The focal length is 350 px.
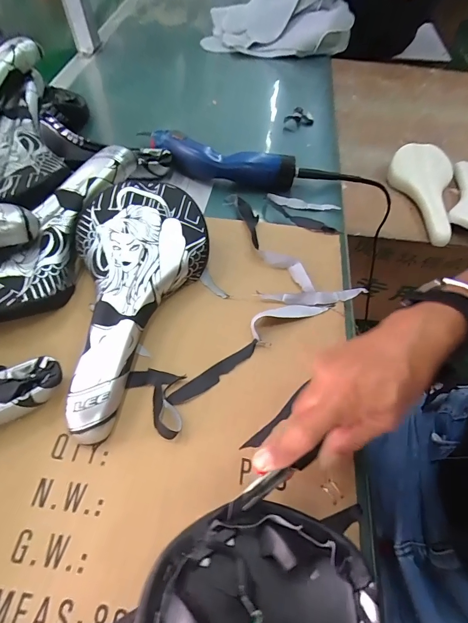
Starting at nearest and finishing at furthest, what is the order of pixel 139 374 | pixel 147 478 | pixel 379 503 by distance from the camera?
pixel 147 478 < pixel 139 374 < pixel 379 503

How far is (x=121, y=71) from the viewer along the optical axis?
1.102 meters

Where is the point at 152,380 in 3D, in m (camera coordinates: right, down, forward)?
(-0.074, 0.063, 0.318)

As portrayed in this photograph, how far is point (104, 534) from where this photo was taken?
0.251 meters

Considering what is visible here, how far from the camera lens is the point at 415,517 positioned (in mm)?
405

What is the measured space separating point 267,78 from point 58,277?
0.802m

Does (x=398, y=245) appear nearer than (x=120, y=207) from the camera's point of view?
No

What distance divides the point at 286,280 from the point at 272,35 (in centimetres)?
126.9

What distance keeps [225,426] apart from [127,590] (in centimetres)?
12.7

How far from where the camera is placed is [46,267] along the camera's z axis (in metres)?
0.349

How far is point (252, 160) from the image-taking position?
0.477 metres

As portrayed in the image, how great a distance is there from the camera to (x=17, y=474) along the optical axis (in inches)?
10.74

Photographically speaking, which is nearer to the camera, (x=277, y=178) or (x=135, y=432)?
(x=135, y=432)

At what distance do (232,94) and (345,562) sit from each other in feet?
3.624

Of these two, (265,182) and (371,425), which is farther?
(265,182)

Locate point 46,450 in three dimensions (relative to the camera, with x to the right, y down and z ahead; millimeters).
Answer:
(-153, 113, 284)

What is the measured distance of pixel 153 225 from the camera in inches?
14.35

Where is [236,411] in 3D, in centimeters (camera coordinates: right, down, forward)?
(0.2, 8.8, 30.5)

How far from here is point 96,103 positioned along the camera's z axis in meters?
0.828

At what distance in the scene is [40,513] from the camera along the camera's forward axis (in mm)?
258

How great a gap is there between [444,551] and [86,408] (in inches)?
14.32

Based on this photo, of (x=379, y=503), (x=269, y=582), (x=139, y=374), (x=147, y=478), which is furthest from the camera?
(x=379, y=503)

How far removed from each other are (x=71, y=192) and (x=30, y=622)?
376 mm
